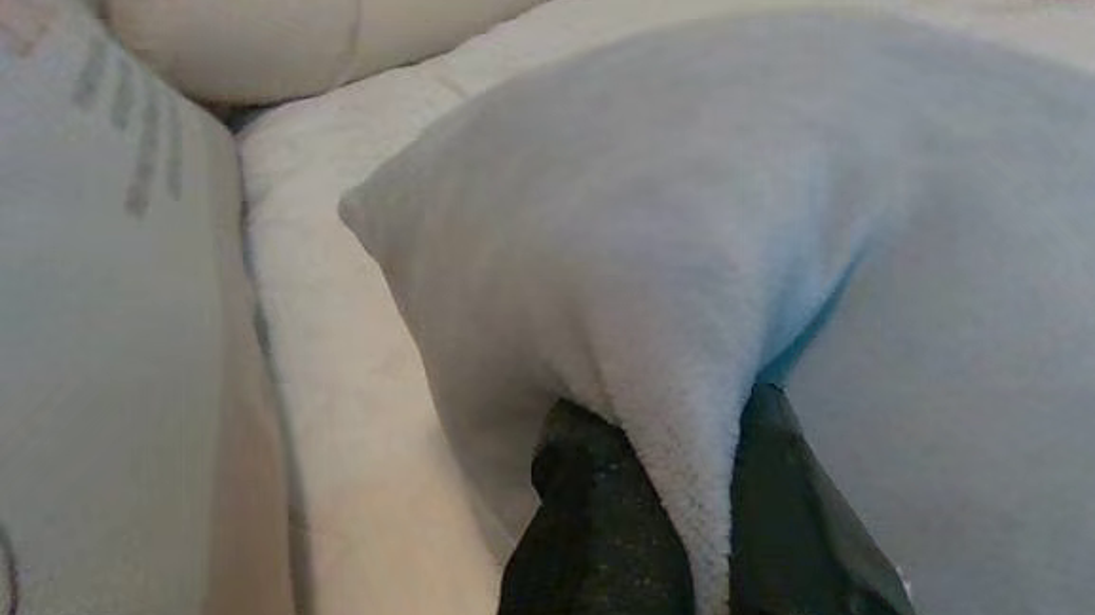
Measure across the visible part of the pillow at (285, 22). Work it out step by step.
Physical size ~ 40.4 cm
Opposite edges: (108, 14), (481, 31)
Size in the image = sqrt((481 - 108)**2 + (31 - 14)**2) = 373 px
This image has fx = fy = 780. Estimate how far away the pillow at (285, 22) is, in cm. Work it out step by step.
Depth = focal length * physical size / size in the image = 780 * 40.4 / 373 = 84.5 cm
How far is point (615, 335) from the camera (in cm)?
7.8
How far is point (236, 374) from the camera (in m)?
0.391
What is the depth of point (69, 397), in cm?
26.0
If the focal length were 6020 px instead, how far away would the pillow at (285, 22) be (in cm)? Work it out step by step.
Depth = focal length * physical size / size in the image = 6020 * 40.4 / 373 = 652.0 cm
